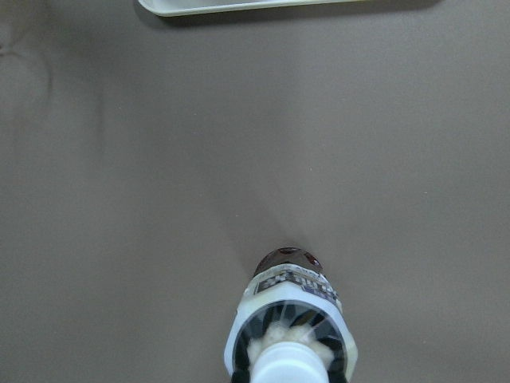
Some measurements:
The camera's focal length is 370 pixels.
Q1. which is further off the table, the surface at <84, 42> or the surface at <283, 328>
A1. the surface at <283, 328>

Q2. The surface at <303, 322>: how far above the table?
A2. 14.4 cm

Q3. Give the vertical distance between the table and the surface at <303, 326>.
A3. 14.6 cm

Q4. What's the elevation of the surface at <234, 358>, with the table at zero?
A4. 14.1 cm

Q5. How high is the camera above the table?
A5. 34.8 cm

